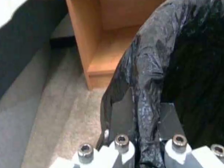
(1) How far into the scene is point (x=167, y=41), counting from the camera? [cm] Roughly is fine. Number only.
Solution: 12
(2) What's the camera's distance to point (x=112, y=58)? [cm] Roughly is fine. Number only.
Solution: 72
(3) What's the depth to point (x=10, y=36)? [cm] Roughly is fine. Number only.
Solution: 46
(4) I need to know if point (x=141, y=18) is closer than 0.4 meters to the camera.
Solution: no
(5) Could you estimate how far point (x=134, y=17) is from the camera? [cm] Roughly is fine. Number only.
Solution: 88
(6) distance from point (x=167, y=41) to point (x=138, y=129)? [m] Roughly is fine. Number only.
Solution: 0.06
